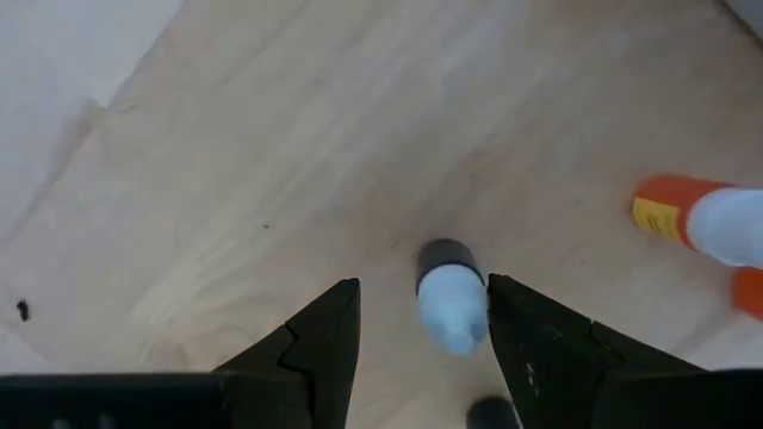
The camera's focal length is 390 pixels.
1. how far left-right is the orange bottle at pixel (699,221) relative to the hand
63 mm to the right
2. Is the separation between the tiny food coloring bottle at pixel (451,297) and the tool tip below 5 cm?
yes
